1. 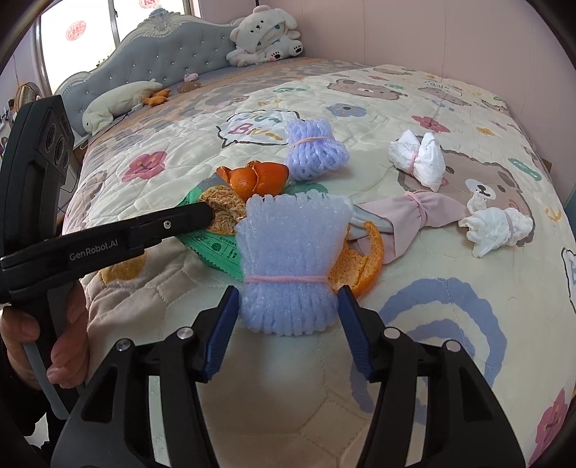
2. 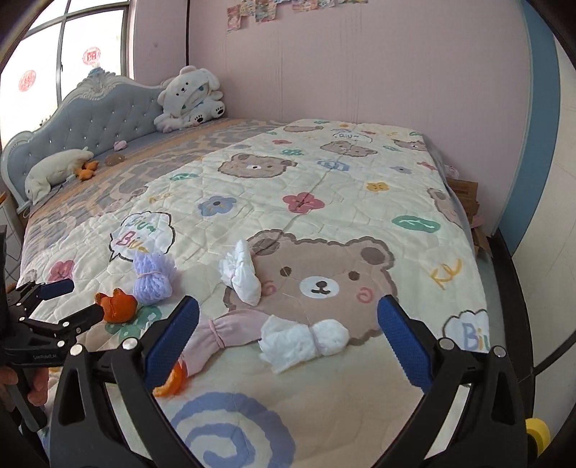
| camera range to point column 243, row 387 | 16.4 cm. |
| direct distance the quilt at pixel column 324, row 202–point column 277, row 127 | 95.1 cm. |
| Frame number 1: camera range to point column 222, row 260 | 14.0 cm. |
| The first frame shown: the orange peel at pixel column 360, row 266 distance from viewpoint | 13.6 cm. |
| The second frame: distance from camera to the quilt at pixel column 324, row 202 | 44.9 cm. |
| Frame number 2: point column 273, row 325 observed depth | 18.8 cm. |
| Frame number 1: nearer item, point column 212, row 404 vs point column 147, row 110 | Point column 212, row 404. |
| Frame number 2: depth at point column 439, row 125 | 103.2 cm. |
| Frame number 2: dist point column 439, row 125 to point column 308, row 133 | 86.6 cm. |
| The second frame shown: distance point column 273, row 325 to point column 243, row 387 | 6.8 cm. |
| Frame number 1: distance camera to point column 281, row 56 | 143.9 cm. |
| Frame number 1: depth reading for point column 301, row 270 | 10.7 cm. |
